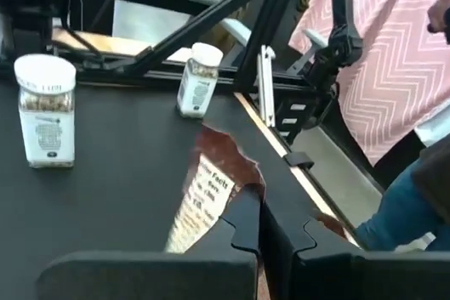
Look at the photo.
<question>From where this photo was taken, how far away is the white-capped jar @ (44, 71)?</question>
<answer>23.5 centimeters</answer>
